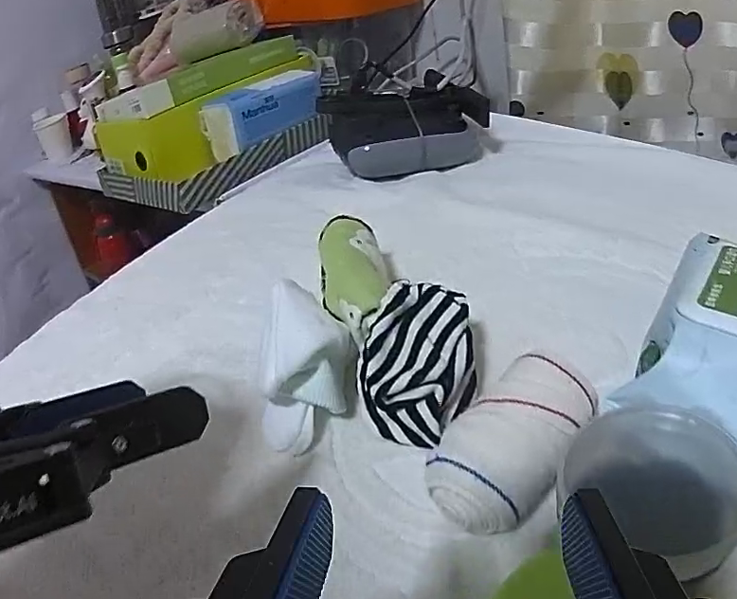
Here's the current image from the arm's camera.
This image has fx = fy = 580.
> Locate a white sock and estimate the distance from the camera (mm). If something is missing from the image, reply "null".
(297, 365), 268 mm
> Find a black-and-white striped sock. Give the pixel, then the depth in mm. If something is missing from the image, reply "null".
(416, 365), 274 mm
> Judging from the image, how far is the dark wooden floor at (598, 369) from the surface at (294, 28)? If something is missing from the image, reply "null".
null
